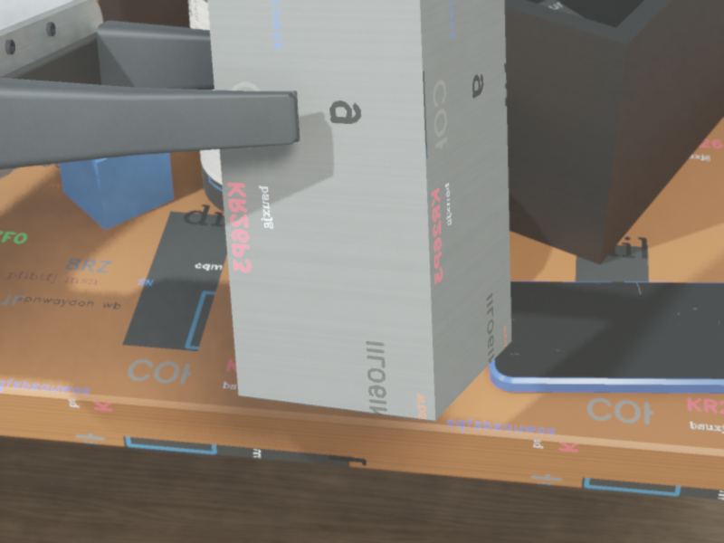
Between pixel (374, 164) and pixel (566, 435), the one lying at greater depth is pixel (566, 435).
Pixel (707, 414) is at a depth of 0.662m.
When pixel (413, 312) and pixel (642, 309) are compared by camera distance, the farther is pixel (642, 309).
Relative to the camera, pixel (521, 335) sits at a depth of 0.689m.
